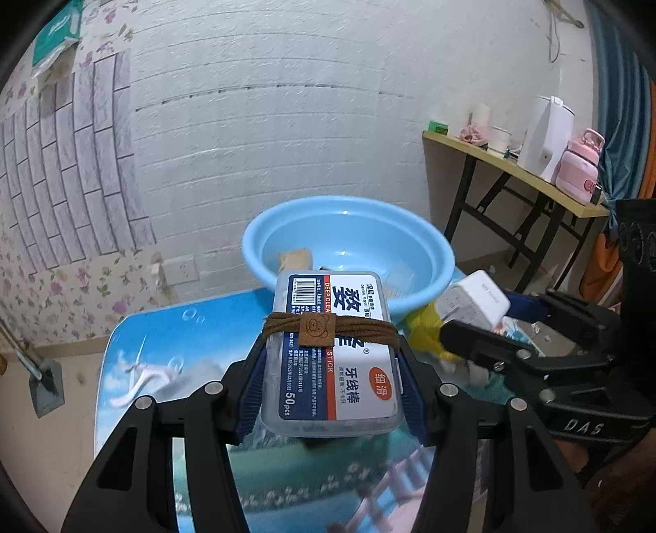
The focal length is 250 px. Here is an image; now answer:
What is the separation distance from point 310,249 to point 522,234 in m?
0.704

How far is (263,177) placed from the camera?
65.1 cm

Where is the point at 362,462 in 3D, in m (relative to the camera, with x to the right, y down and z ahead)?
(0.029, 0.166, 0.175)

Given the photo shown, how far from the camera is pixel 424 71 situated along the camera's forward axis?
574 millimetres

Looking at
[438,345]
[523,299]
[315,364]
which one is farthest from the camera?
[438,345]

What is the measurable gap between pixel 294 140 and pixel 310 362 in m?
0.667

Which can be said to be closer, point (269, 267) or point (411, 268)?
point (269, 267)

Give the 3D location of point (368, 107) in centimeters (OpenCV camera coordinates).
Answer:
(11.5, -49.2, 61.9)

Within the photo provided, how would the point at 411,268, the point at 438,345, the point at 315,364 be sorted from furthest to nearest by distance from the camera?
the point at 411,268
the point at 438,345
the point at 315,364

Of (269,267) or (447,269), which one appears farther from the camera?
(269,267)

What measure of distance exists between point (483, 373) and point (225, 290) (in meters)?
0.816

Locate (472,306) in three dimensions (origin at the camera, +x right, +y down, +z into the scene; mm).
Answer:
(82, 19, 127)

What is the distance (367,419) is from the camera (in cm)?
8.1

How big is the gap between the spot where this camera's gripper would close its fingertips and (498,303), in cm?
10.9

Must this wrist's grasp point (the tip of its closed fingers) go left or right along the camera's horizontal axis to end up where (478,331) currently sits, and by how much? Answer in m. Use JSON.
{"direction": "right", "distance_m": 0.075}

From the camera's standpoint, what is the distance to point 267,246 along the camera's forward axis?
31.9 centimetres

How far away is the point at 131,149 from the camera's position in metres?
0.441

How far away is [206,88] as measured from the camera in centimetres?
43.7

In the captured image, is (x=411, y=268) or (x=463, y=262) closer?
(x=411, y=268)

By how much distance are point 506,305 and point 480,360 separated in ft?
0.178

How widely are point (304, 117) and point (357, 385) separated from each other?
68.6cm

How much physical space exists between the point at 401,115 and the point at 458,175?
40.0 cm

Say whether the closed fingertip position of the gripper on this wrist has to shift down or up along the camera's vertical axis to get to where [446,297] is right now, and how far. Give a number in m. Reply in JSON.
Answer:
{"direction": "up", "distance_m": 0.021}

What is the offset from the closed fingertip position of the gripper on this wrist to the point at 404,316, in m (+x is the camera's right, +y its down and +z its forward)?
(0.091, 0.016, 0.160)

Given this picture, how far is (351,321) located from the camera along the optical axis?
0.107 m

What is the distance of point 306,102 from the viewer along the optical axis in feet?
1.831

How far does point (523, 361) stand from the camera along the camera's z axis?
0.082 m
